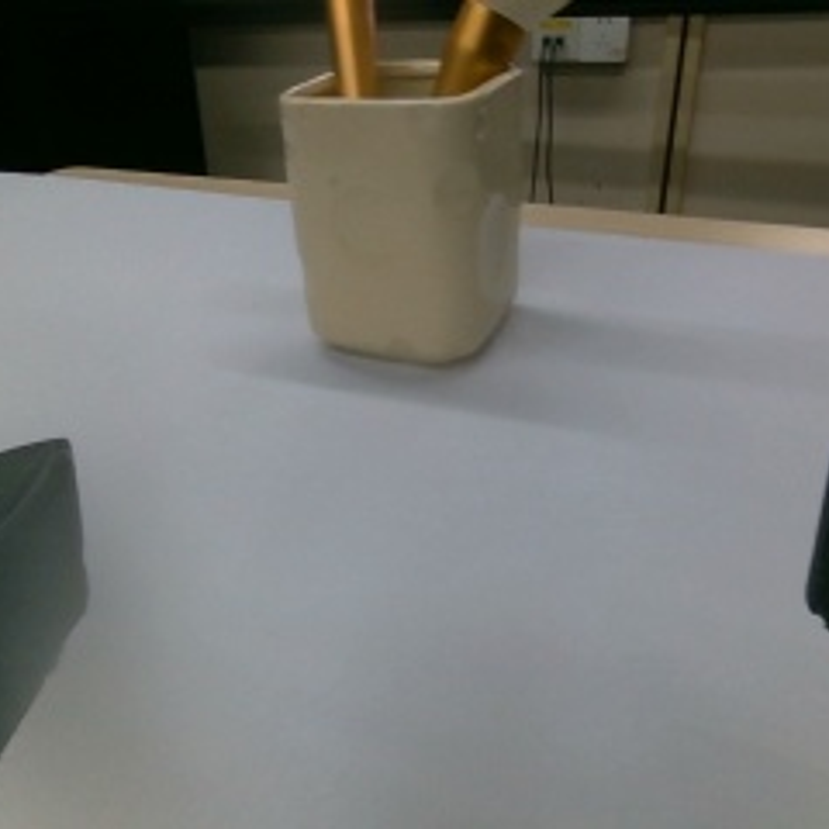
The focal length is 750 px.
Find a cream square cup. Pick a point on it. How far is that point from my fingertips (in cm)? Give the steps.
Where the fingertips would meet: pixel (434, 457), depth ≈ 11.2 cm
Cream square cup: pixel (405, 160), depth ≈ 26.7 cm
Ahead = object depth - fingertip depth = 26.7 - 11.2 = 15.5 cm
Right of the fingertips ≈ 0.2 cm
Down from the fingertips ≈ -9.6 cm
Total distance = sqrt(ahead^2 + right^2 + down^2) = sqrt(15.5^2 + 0.2^2 + (-9.6)^2) = 18.2 cm
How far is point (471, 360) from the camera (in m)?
0.32
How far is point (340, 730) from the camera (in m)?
0.18
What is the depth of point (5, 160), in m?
1.25
